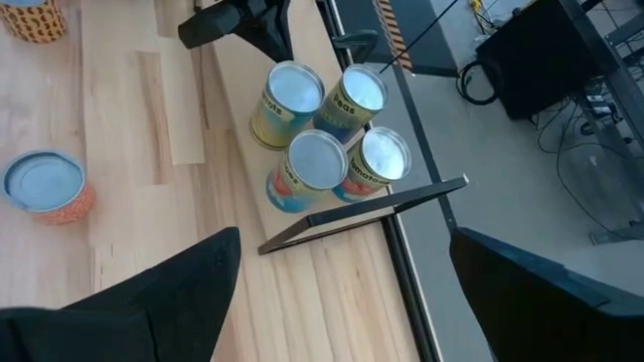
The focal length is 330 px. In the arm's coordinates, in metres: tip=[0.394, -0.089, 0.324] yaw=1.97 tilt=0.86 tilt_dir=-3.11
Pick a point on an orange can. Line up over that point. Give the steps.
Orange can: at (47, 189)
Going straight down, the gripper lands at: (221, 305)
Offset right in the image ≈ -0.187 m
Offset up in the image ≈ 0.097 m
Image right, in the arm's axes = (cos(yaw), sin(yaw)) = (cos(1.97), sin(1.97)) = (-0.389, 0.921)
Image up, in the arm's axes = (-sin(yaw), cos(yaw)) = (-0.921, -0.389)
Move = offset right × image right + offset up × image up = -0.187 × (-0.389, 0.921) + 0.097 × (-0.921, -0.389) = (-0.017, -0.210) m
New position = tip + move = (0.394, -0.089) + (-0.017, -0.210) = (0.377, -0.299) m
Distance to move = √((-0.017)² + (-0.210)²) = 0.211 m
Lined up before moving (within 0.02 m)? 0.211 ≥ 0.02, so no
